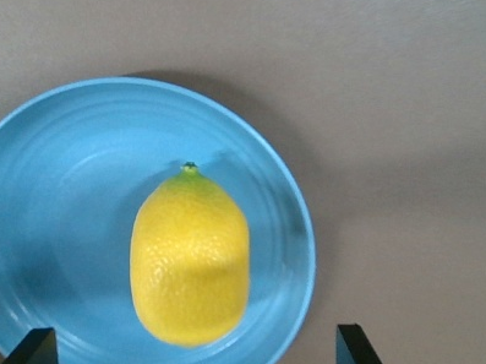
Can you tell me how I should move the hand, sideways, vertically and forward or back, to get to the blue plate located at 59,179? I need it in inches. Move the gripper 3.3 inches left, 1.4 inches up and 4.3 inches forward.
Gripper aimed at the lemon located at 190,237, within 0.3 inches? no
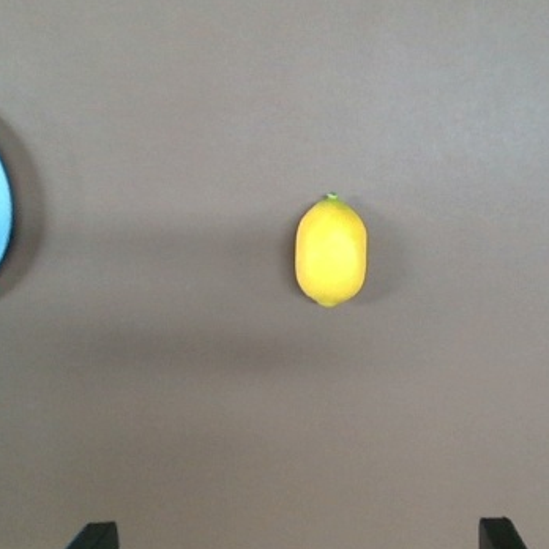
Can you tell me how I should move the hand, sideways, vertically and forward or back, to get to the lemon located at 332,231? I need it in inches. Move the gripper 0.3 inches right, 3.2 inches up and 13.0 inches forward.
